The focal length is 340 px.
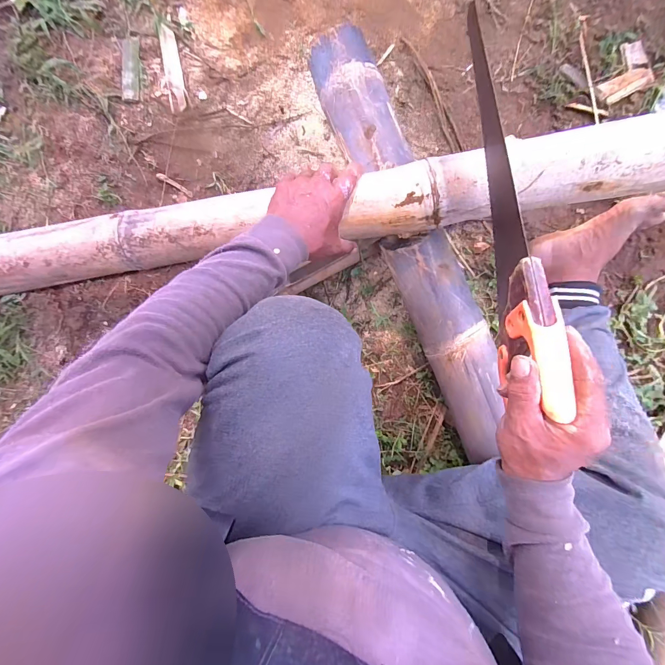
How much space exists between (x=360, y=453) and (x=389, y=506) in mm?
116

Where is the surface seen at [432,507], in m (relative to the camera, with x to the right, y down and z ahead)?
(0.128, 0.225, 0.433)

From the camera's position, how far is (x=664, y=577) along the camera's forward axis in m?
0.354

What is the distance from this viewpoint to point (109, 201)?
71.8 centimetres

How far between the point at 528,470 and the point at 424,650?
15.8 cm

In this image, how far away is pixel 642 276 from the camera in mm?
585

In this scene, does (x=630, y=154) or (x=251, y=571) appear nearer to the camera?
(x=251, y=571)

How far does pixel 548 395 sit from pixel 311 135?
646mm

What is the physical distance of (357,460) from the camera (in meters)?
0.350

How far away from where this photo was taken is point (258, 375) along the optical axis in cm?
27.2

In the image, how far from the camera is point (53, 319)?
72.0cm

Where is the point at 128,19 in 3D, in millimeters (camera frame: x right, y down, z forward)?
(-454, -695, 752)

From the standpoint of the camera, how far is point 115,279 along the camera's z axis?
2.357ft

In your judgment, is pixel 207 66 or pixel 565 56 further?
pixel 207 66

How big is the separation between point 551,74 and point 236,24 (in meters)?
0.647

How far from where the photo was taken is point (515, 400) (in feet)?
0.939

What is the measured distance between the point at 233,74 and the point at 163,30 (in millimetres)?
196

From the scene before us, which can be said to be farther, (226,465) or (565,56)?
(565,56)

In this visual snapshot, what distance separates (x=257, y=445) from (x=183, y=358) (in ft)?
0.325

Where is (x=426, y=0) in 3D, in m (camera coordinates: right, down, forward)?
(0.187, -0.663, 0.676)

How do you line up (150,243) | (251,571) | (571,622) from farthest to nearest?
(150,243) > (571,622) > (251,571)

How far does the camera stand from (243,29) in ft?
2.376

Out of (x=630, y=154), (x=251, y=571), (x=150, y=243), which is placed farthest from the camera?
(x=150, y=243)
